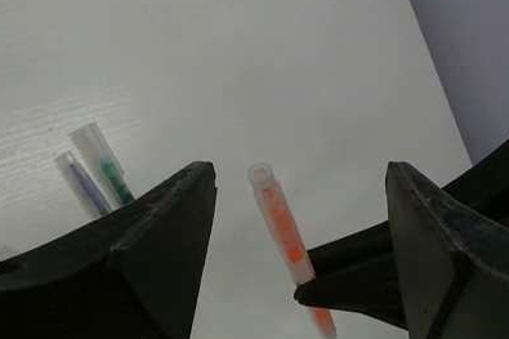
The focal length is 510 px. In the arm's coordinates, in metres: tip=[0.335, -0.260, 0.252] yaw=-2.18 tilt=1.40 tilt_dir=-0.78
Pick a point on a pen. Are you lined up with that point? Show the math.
Pen: pixel (286, 242)
Going straight down, the gripper lands at: (28, 259)
Error right in the image ≈ 0.034 m
Error up in the image ≈ -0.012 m, ignoring height (the point only appears above the landing spot because of the viewpoint)
Image right, in the arm's axes = (cos(yaw), sin(yaw)) = (cos(-2.18), sin(-2.18)) = (-0.572, -0.820)
Image up, in the arm's axes = (-sin(yaw), cos(yaw)) = (0.820, -0.572)
Move = error right * image right + error up * image up = 0.034 * (-0.572, -0.820) + (-0.012) * (0.820, -0.572) = (-0.029, -0.021) m
New position = tip + move = (0.335, -0.260) + (-0.029, -0.021) = (0.306, -0.281) m
Distance to move = sqrt((-0.029)^2 + (-0.021)^2) = 0.036 m
Lined up (within 0.02 m)? 0.036 >= 0.02, so no
